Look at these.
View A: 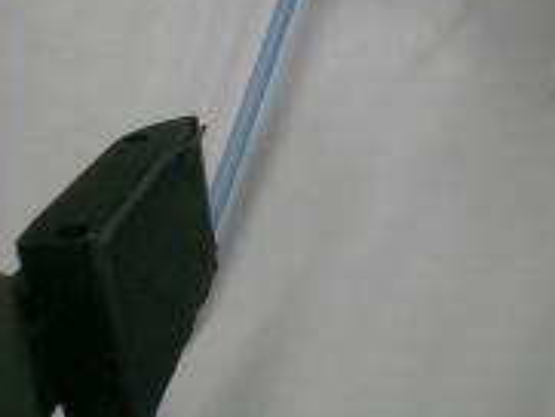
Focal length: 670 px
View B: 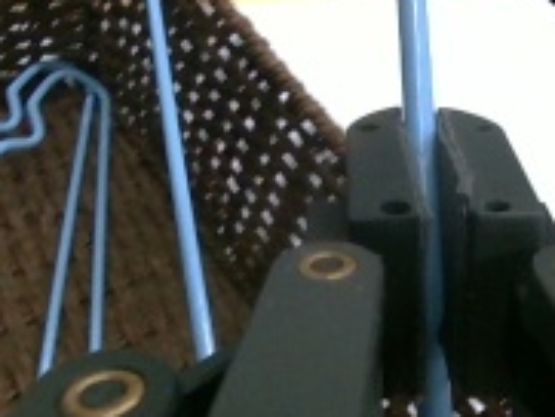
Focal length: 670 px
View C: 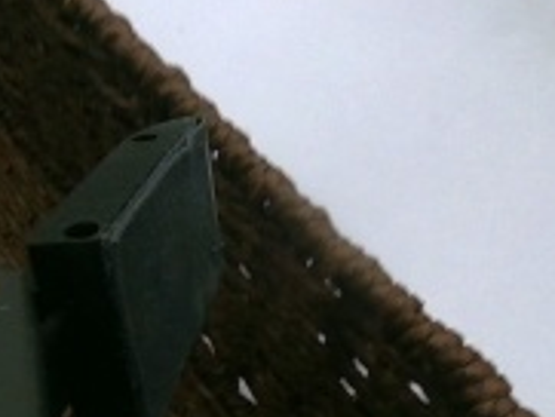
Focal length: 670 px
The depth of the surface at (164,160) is 10 centimetres.
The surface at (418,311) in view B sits 9 centimetres from the camera.
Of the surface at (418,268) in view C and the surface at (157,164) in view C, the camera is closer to the surface at (157,164) in view C.
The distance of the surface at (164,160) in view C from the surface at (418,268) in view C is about 20 centimetres.
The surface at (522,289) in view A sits 18 centimetres from the camera.
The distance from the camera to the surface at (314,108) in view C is 33 centimetres.
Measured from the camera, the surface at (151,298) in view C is 9 centimetres away.
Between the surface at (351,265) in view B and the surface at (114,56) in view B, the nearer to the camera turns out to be the surface at (351,265) in view B.
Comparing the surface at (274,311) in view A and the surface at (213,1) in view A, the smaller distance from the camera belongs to the surface at (274,311) in view A.
